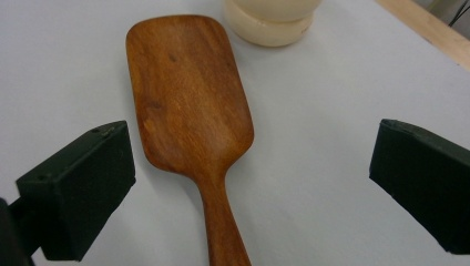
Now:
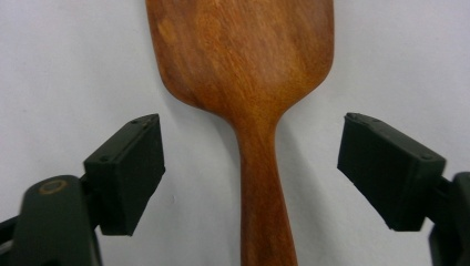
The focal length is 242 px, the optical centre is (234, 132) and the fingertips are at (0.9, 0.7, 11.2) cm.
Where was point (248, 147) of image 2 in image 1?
[207, 193]
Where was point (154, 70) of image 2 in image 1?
[140, 152]
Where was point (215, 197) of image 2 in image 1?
[187, 245]
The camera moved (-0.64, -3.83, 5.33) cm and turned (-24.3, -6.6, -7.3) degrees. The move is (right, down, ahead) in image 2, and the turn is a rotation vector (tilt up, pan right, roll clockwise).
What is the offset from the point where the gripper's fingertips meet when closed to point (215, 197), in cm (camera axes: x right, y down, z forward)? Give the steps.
In image 1: (187, 245)
Lens distortion: small
With the camera's turn undone = (187, 245) rotated by (24.3, 6.6, 7.3) degrees = (212, 130)
Shift in y = 130 - 197 = -67 px
Pixels from centre = 130 - 132 = -2 px
Depth = (focal length * move down - pixels from centre * move ahead) / shift = (242 * (-3.83) - (-2) * 5.33) / (-67) = (-926.86 - (-10.66)) / (-67) = -916.2 / (-67) = 13.7 cm
Right of the camera = (x - centre x) * depth / focal length = (215 - 234) * 13.7 / 242 = -1.1 cm
Down from the camera = (y - centre y) * depth / focal length = (197 - 132) * 13.7 / 242 = 3.7 cm
From the fingertips = (right, down, depth) - fingertips = (-1.1, 3.7, 13.7) - (0.9, 0.7, 11.2) = (-2.0, 3.0, 2.5) cm
If I closed now, would that point be between the fingertips? no
